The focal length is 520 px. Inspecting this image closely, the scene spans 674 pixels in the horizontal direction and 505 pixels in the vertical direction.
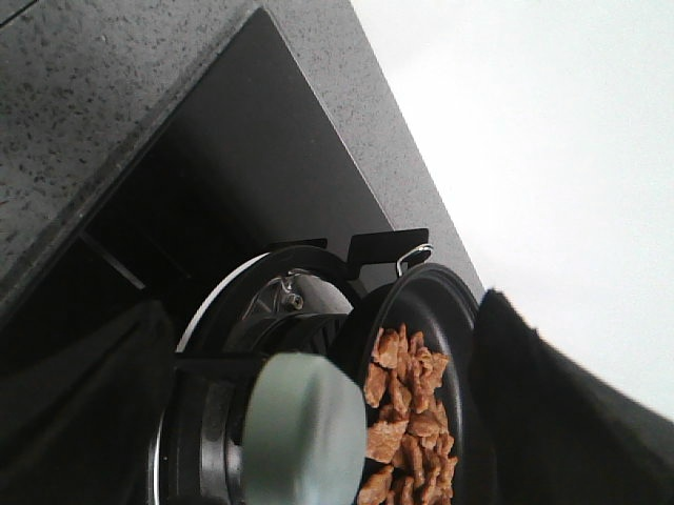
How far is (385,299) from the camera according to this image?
0.649 ft

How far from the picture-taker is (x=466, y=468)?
0.921 feet

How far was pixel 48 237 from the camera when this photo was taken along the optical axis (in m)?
0.18

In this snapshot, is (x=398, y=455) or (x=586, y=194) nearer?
(x=398, y=455)

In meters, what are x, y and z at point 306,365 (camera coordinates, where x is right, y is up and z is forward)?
(-0.006, -0.026, 0.098)

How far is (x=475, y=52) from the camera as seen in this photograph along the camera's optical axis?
1.219ft

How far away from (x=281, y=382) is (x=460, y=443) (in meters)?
0.22

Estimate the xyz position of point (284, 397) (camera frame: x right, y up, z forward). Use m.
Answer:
(-0.009, -0.030, 0.092)

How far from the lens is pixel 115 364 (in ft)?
0.28

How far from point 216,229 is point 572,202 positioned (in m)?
0.33

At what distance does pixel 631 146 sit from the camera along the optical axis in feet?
1.27

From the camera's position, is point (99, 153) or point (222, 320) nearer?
point (99, 153)

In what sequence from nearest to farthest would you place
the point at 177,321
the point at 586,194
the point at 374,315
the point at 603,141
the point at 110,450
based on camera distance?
the point at 110,450, the point at 374,315, the point at 177,321, the point at 603,141, the point at 586,194

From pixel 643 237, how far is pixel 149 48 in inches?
16.60

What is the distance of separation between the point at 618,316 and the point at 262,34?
0.47 metres

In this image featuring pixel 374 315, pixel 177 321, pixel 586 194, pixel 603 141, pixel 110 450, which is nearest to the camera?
pixel 110 450

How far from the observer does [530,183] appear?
445mm

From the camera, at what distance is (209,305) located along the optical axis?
0.22 meters

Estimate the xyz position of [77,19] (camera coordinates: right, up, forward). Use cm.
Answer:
(-9.7, 7.8, 19.4)

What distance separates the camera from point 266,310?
24.3 centimetres

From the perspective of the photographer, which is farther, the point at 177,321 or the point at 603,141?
the point at 603,141

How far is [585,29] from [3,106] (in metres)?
0.33

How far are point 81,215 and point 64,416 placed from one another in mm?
133
